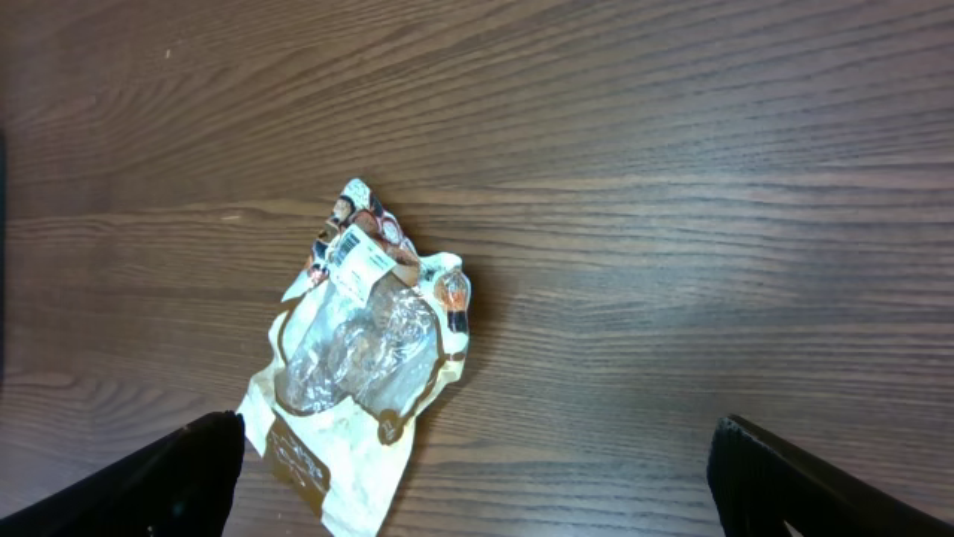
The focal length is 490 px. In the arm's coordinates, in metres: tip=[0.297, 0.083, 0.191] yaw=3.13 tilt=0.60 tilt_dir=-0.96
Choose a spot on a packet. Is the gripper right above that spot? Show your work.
Packet: at (368, 337)
Where the gripper would land: (601, 343)
Error right in the picture ≈ -0.142 m
Error up in the picture ≈ -0.001 m
Picture right, in the arm's axes = (cos(yaw), sin(yaw)) = (cos(3.13), sin(3.13)) = (-1.000, 0.012)
Picture up, in the arm's axes = (-sin(yaw), cos(yaw)) = (-0.012, -1.000)
Move = error right × picture right + error up × picture up = -0.142 × (-1.000, 0.012) + (-0.001) × (-0.012, -1.000) = (0.142, -0.001) m
Target = tip + move = (0.297, 0.083) + (0.142, -0.001) = (0.439, 0.082) m
Distance to move = √(0.142² + (-0.001)²) = 0.142 m
Lined up (within 0.02 m)? 0.142 ≥ 0.02, so no
